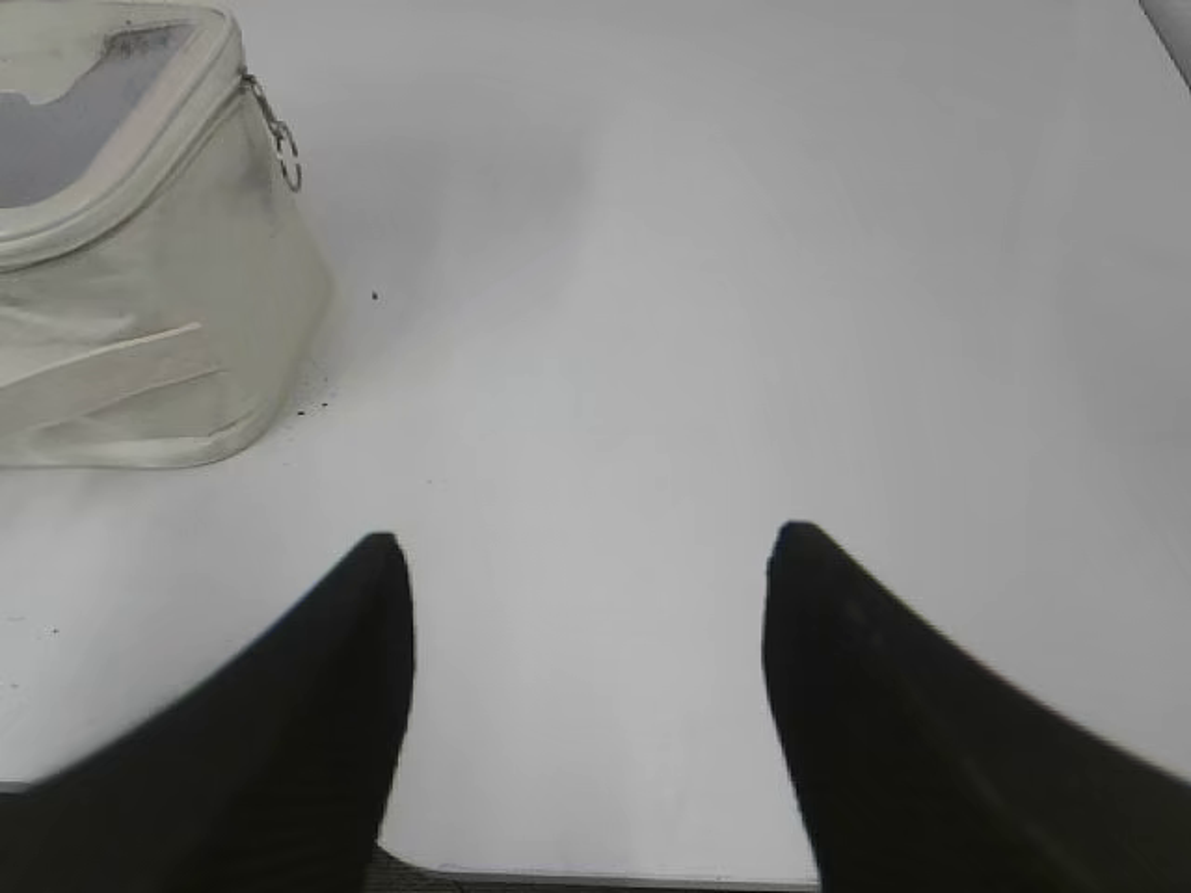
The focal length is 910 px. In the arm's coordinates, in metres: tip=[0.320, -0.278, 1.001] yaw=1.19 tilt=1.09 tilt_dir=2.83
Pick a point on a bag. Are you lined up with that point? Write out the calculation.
Bag: pixel (168, 283)
Where the gripper would land if lowered vertically: below the image
Gap right in the image ≈ -0.153 m
Gap up in the image ≈ 0.174 m
Image right, in the arm's axes = (cos(yaw), sin(yaw)) = (cos(1.19), sin(1.19)) = (0.372, 0.928)
Image up, in the arm's axes = (-sin(yaw), cos(yaw)) = (-0.928, 0.372)
Move = gap right * image right + gap up * image up = -0.153 * (0.372, 0.928) + 0.174 * (-0.928, 0.372) = (-0.218, -0.077) m
New position = tip + move = (0.320, -0.278) + (-0.218, -0.077) = (0.102, -0.355) m
Length of the move = sqrt((-0.218)^2 + (-0.077)^2) = 0.231 m
Lined up (within 0.02 m)? 0.231 >= 0.02, so no
